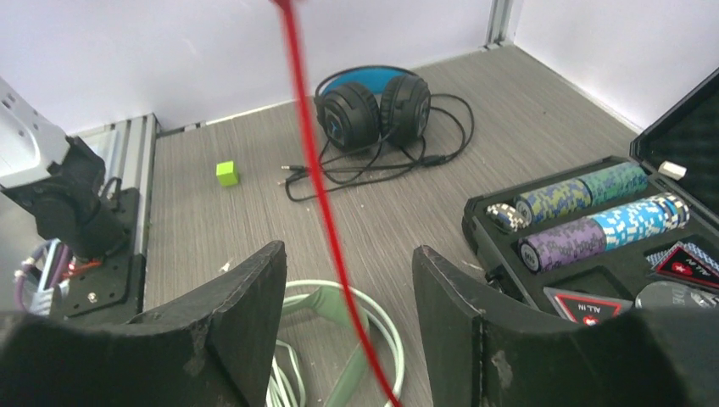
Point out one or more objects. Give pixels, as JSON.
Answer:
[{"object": "red cable", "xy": [318, 187]}]

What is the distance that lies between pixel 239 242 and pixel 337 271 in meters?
0.140

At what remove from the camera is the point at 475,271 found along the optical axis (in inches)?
16.17

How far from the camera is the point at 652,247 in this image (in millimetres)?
349

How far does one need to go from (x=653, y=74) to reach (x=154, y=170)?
2.491 ft

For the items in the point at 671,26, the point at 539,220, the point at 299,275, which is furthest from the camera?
the point at 671,26

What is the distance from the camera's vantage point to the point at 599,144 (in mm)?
521

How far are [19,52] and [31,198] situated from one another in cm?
36.1

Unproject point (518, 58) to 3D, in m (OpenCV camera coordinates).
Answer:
(0.315, -0.289, 0.701)

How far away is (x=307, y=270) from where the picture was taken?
1.427 feet

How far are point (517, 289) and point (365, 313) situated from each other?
15.0cm

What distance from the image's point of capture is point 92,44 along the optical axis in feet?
1.931

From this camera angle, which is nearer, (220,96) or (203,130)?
(203,130)

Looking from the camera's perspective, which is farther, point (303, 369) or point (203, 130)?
point (203, 130)

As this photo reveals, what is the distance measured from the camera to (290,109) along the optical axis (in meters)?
0.660

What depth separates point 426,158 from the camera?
0.523 meters

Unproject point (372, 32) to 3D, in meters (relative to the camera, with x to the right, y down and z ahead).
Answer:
(0.035, -0.345, 0.720)

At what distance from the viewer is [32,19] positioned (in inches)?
21.44
